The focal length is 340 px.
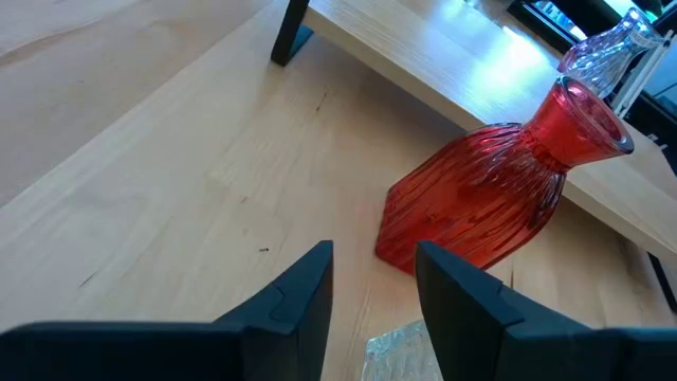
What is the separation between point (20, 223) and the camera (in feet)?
0.389

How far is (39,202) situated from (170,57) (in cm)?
10.4

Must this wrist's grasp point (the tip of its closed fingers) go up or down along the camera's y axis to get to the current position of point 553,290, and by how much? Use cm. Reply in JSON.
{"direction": "down", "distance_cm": 4.9}

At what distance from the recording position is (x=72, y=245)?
12.3 cm

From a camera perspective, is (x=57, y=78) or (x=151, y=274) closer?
(x=151, y=274)

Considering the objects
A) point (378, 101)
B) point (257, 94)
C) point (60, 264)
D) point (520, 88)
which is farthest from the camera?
point (520, 88)

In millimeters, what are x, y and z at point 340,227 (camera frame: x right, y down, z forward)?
(-1, 17, 182)

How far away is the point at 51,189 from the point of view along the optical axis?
0.129m

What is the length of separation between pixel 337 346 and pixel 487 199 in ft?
0.299

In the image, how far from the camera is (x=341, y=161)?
208mm

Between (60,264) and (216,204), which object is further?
(216,204)

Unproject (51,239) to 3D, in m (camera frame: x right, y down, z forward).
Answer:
(-0.103, 0.016, 0.120)

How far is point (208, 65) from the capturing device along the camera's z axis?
20.0 cm

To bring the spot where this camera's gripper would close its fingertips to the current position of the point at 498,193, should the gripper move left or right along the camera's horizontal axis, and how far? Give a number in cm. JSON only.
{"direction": "right", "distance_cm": 5.7}

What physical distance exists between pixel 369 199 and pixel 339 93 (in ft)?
0.284

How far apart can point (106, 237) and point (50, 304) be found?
27 mm

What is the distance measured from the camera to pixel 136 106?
0.164m

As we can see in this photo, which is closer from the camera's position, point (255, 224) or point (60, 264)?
point (60, 264)

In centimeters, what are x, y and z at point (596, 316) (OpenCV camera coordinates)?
(18.4, 8.9, 24.5)

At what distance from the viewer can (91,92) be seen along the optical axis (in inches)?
6.18

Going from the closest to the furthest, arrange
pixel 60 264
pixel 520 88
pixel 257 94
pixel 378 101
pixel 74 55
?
pixel 60 264 → pixel 74 55 → pixel 257 94 → pixel 378 101 → pixel 520 88

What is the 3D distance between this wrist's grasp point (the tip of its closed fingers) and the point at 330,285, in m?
0.024

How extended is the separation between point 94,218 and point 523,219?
17.5 centimetres

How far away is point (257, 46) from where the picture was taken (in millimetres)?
230

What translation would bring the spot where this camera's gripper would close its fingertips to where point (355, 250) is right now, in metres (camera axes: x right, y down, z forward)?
(-0.003, 0.010, 0.069)

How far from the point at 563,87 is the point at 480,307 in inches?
4.09

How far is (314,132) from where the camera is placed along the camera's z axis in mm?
211
